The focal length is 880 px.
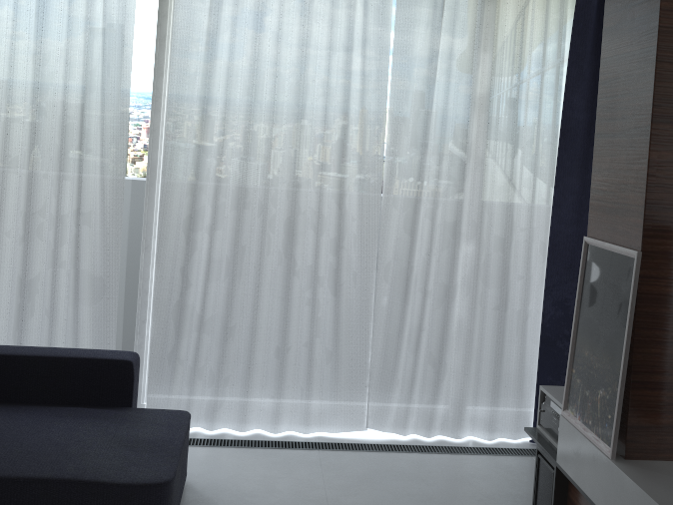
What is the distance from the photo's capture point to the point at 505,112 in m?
4.53

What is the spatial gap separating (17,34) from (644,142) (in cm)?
305

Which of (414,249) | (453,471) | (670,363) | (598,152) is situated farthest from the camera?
(414,249)

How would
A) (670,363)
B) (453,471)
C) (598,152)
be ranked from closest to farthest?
(670,363) < (598,152) < (453,471)

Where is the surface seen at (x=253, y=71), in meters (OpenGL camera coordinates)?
(-0.42, 0.90, -4.35)

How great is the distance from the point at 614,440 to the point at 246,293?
2.13m

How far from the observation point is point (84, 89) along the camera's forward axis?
4345mm

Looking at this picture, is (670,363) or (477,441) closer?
(670,363)

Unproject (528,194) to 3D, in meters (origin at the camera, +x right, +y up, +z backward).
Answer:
(1.01, 0.31, -4.59)

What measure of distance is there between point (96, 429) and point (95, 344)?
3.53ft

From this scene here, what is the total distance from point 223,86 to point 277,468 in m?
1.86

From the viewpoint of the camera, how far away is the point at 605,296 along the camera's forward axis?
317 cm

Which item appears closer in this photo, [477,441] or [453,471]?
[453,471]

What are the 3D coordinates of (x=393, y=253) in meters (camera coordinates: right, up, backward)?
(0.30, -0.01, -4.60)

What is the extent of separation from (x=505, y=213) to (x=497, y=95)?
62cm

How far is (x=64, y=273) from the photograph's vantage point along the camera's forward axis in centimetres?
452

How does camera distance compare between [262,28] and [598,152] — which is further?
[262,28]

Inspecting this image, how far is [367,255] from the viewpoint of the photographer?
456 centimetres

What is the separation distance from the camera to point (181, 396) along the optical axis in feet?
15.0

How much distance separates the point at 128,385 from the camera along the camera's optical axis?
3933mm

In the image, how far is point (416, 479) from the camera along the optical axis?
13.5 ft

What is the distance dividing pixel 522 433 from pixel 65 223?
2609 millimetres

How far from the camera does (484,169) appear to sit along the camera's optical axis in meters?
4.54
